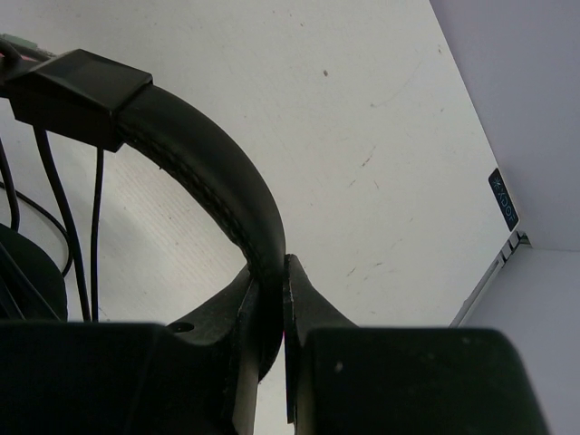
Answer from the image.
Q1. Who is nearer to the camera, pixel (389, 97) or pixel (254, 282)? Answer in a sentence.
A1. The closer one is pixel (254, 282).

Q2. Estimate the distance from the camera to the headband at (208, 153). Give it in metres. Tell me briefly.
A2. 0.093m, roughly.

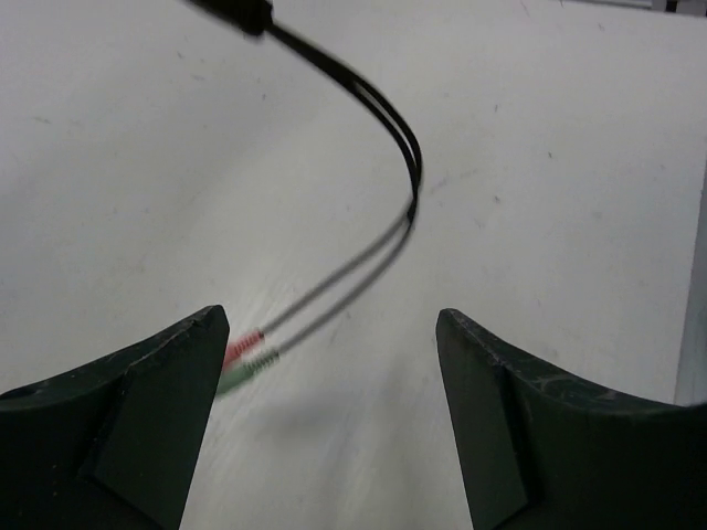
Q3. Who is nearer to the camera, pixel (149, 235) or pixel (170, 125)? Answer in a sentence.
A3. The closer one is pixel (149, 235).

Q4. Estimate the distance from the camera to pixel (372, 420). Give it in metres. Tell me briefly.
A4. 0.203m, roughly.

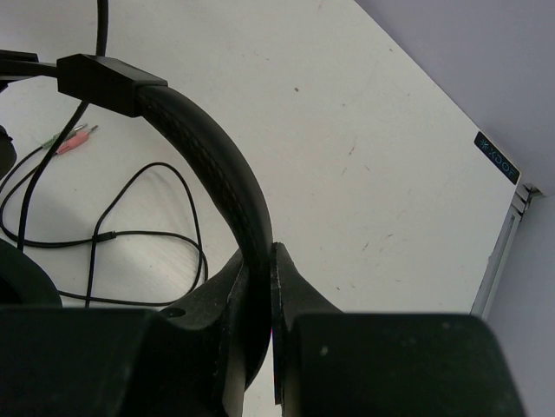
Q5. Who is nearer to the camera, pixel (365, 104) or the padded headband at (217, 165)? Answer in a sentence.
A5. The closer one is the padded headband at (217, 165).

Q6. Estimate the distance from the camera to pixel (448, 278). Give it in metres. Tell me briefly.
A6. 0.480m, roughly.

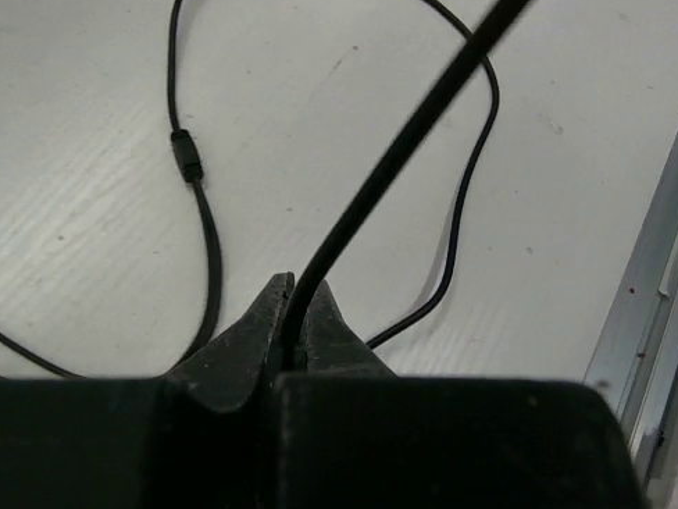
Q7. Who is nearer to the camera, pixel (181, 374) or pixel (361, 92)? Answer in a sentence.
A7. The closer one is pixel (181, 374).

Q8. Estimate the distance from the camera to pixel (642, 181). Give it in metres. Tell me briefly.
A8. 0.257m, roughly.

